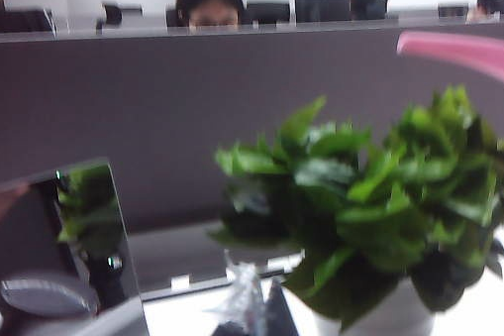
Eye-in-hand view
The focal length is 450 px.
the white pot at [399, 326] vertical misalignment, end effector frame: down 30.9 cm
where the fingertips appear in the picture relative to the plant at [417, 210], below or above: below
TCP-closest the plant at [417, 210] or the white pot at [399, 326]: the plant
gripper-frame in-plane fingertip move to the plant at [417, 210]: right 8.3 cm, down 12.5 cm
